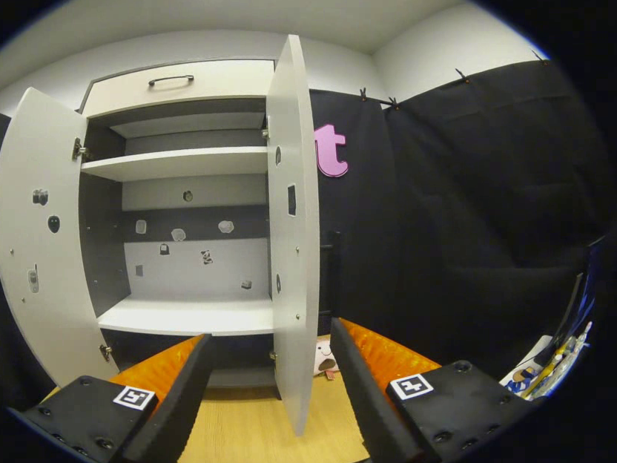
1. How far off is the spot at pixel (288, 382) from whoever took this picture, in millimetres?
350 millimetres, roughly.
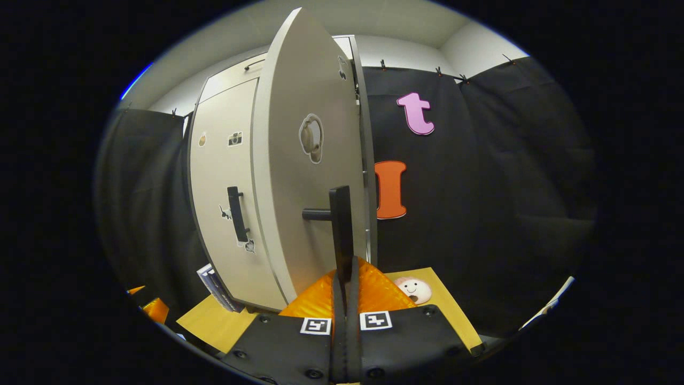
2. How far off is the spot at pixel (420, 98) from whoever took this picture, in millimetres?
329 millimetres, roughly.
